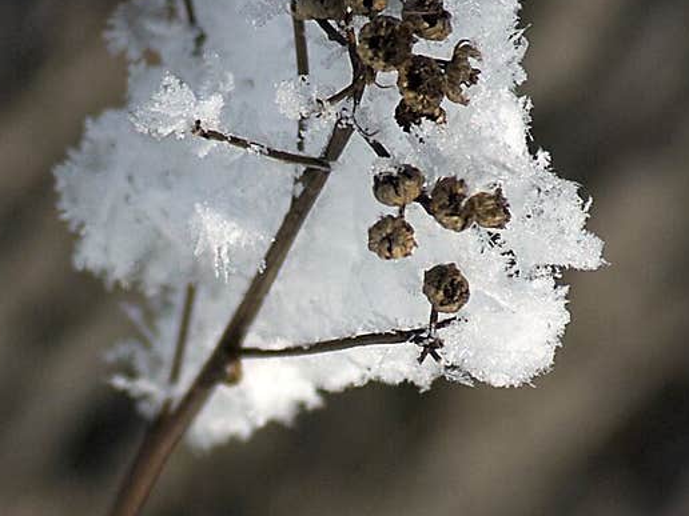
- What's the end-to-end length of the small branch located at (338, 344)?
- 0.8 inches
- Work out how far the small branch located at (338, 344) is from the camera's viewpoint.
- 6.4 inches
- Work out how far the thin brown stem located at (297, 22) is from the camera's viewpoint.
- 6.3 inches
